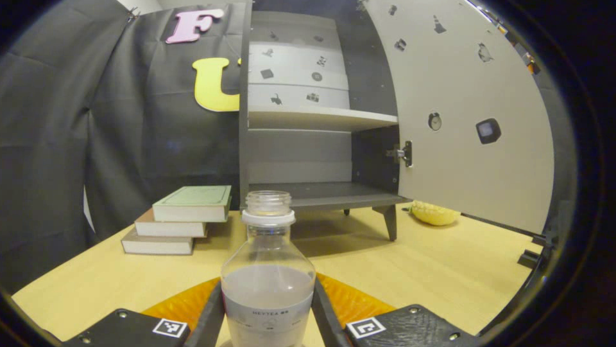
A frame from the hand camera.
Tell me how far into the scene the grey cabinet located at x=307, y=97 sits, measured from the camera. about 685 mm
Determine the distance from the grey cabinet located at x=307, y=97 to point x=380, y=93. about 264 mm
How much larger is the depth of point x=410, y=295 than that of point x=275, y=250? about 166 mm
